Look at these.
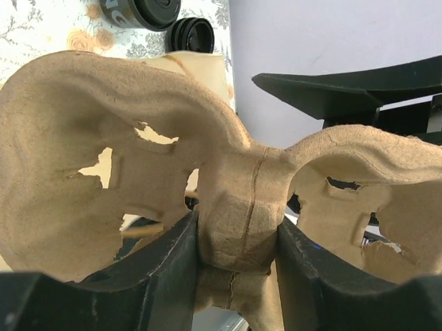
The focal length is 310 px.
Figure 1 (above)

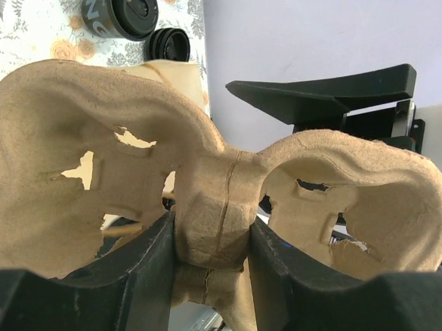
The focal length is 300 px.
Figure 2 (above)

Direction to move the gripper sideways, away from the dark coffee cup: right.
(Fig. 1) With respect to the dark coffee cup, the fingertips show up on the right side of the frame.
